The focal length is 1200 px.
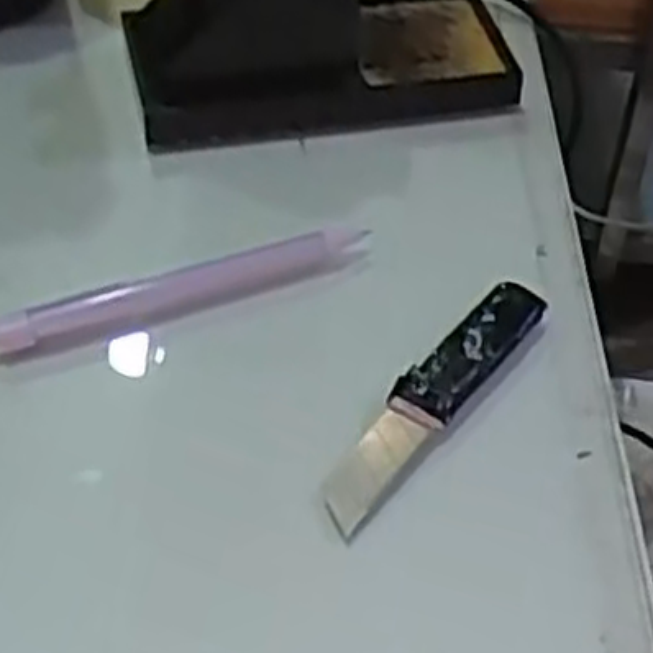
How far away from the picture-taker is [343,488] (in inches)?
14.88

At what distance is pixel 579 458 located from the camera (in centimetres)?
39.4

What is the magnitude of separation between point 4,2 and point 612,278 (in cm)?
111.6

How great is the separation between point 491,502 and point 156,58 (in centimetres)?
22.6

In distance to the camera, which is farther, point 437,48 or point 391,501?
point 437,48

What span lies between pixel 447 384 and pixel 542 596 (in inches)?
3.18

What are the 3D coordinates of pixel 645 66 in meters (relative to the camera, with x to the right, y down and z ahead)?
(0.343, -0.279, 1.284)

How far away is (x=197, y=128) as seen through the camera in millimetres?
493

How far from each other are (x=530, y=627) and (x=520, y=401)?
0.09 metres

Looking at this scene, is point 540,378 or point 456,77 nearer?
point 540,378

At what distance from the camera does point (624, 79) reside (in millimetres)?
1298

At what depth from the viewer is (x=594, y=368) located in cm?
42.0

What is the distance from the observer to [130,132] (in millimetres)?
495

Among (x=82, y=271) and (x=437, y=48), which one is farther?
(x=437, y=48)

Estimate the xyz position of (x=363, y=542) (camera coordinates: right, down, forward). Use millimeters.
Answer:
(11, 67, 368)

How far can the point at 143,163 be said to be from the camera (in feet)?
1.60

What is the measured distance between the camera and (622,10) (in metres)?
1.21

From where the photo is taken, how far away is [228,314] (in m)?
0.43

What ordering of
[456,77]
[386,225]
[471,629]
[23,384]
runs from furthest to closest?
[456,77], [386,225], [23,384], [471,629]

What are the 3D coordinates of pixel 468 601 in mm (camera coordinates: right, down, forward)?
(43, 83, 354)

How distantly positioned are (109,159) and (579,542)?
241mm

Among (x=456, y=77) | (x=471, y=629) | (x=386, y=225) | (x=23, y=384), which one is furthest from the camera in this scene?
(x=456, y=77)

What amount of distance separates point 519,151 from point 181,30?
0.14 metres
